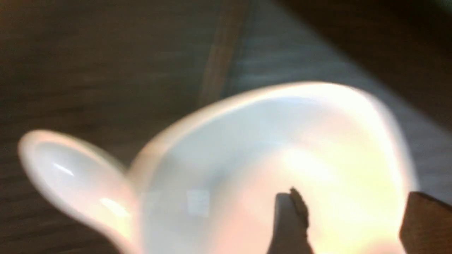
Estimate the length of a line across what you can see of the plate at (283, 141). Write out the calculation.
Real span ≈ 15.9 cm
Edge pixels: (131, 168), (412, 168)
Apparent span = 412 − 131 = 281 px
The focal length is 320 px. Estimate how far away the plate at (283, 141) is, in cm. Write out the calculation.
Distance = focal length × real span / apparent span = 320 × 15.9 / 281 = 18.1 cm
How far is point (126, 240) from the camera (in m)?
0.184
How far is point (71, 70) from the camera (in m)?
0.190
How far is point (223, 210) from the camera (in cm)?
18.2
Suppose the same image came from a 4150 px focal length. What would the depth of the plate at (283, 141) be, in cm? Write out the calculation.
Distance = focal length × real span / apparent span = 4150 × 15.9 / 281 = 234.8 cm
